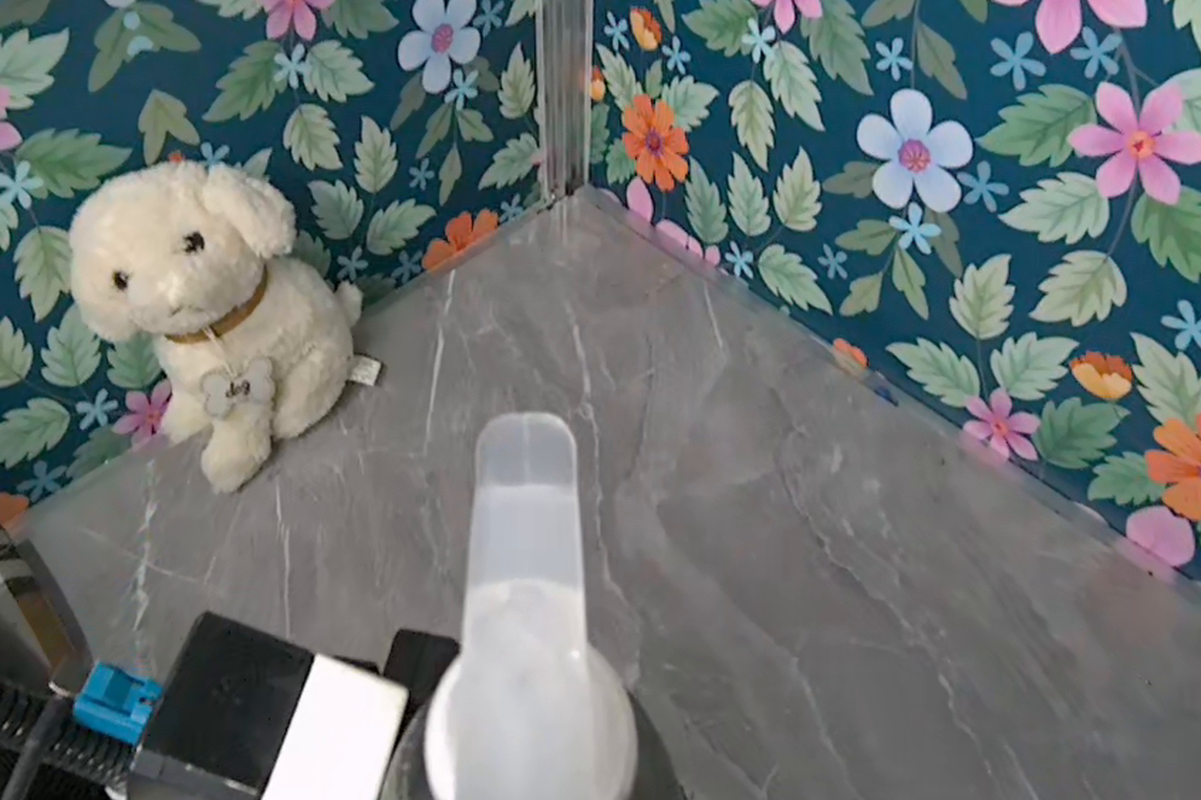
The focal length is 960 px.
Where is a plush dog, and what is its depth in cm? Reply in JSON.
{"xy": [194, 274], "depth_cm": 64.9}
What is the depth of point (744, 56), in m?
0.761
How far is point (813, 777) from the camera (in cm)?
57.5
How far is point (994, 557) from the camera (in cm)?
67.4
